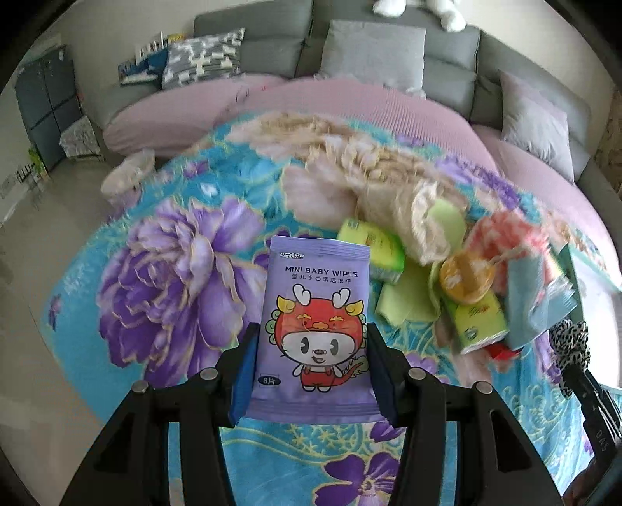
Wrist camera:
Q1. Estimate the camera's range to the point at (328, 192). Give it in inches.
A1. 10.5 inches

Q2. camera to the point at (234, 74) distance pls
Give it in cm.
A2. 75.8 centimetres

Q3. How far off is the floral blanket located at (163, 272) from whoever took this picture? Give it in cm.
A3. 19.7 centimetres

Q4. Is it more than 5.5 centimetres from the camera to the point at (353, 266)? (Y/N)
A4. Y

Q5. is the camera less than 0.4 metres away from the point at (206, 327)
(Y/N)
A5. Y

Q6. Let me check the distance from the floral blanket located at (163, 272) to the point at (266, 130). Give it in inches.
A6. 11.5 inches

